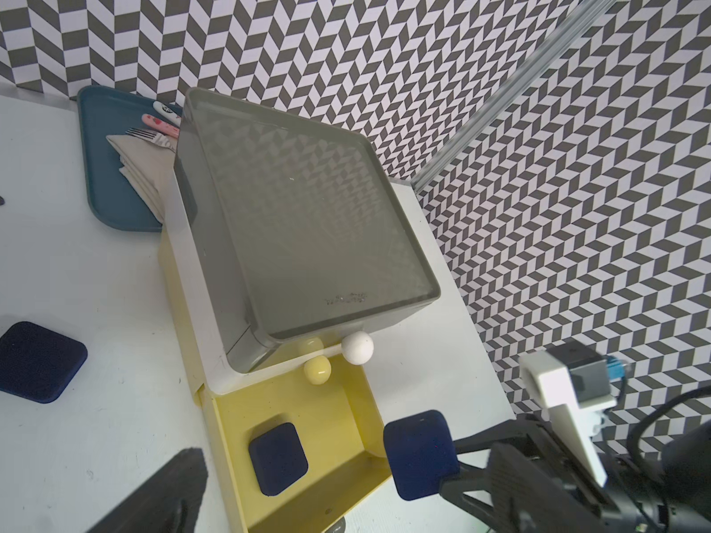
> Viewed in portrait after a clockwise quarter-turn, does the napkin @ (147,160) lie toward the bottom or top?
Top
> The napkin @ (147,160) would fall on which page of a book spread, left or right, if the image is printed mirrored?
Right
